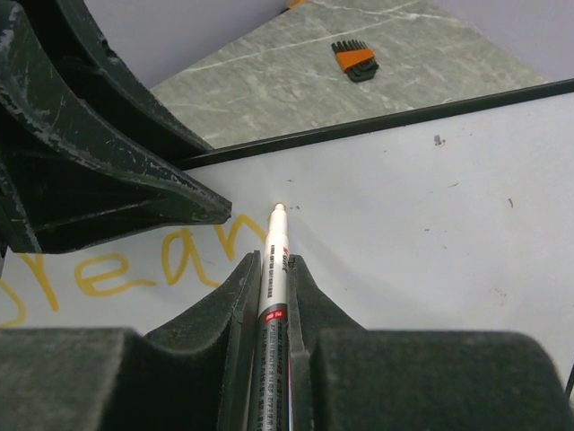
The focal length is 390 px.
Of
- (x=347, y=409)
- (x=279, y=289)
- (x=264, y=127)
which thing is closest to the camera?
(x=347, y=409)

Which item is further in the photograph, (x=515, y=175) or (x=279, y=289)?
(x=515, y=175)

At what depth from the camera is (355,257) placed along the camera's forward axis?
20.8 centimetres

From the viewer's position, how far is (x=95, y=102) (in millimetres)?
138

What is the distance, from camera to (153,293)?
200 mm

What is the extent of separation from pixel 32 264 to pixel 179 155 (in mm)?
88

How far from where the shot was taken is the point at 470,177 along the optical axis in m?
0.195

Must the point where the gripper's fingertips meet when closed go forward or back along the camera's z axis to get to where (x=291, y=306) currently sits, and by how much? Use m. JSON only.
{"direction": "back", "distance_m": 0.055}

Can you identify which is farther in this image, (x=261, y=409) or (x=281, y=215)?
(x=281, y=215)

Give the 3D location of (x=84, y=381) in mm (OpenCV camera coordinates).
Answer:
(-17, 14, 32)

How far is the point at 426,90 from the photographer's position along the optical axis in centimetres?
51.6

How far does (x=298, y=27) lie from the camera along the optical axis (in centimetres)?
58.8

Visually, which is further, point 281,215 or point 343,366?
point 281,215

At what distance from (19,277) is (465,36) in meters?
0.607

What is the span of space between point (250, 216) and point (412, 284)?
103mm

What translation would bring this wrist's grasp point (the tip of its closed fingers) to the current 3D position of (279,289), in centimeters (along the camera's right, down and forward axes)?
(0.2, 0.6, -2.3)

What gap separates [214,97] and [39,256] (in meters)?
0.404

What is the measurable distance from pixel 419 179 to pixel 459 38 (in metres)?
0.468

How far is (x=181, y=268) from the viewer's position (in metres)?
0.196

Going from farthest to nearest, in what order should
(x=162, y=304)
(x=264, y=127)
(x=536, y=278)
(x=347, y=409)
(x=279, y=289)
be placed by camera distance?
(x=264, y=127) → (x=536, y=278) → (x=162, y=304) → (x=279, y=289) → (x=347, y=409)

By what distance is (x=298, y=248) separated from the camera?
0.200 m

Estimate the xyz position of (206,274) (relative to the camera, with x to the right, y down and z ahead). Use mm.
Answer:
(-41, 30, 200)

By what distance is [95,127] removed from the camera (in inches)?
4.70

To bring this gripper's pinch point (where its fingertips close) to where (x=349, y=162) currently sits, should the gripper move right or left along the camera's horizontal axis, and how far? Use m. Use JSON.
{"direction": "right", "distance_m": 0.034}

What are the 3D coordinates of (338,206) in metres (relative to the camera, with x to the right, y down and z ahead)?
(0.026, -0.005, 0.193)

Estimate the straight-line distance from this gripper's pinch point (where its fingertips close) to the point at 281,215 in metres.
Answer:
0.034

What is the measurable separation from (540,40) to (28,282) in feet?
1.979
